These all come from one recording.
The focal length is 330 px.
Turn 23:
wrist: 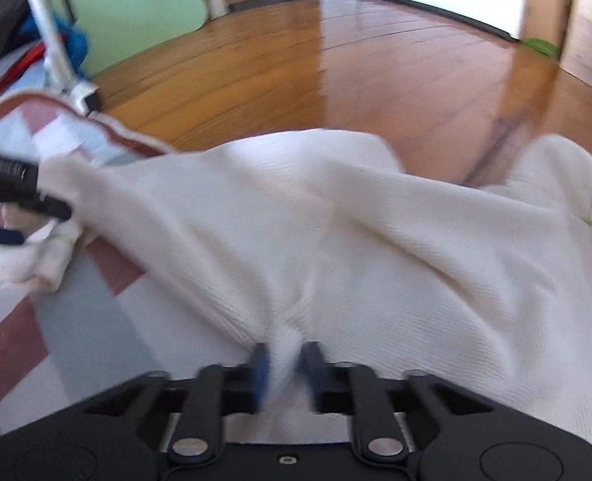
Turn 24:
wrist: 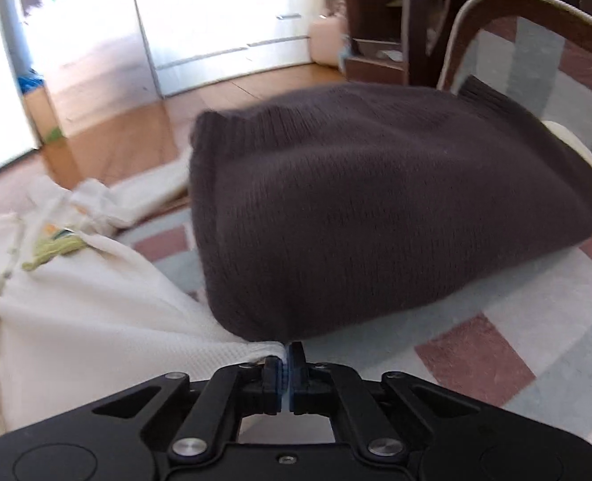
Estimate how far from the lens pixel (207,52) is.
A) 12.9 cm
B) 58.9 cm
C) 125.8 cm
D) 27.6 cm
C)
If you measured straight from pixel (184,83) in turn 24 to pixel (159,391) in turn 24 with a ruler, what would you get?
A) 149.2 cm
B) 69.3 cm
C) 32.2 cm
A)
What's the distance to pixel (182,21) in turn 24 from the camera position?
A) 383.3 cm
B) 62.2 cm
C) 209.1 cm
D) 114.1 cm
D)
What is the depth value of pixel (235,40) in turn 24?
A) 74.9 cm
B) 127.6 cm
B)
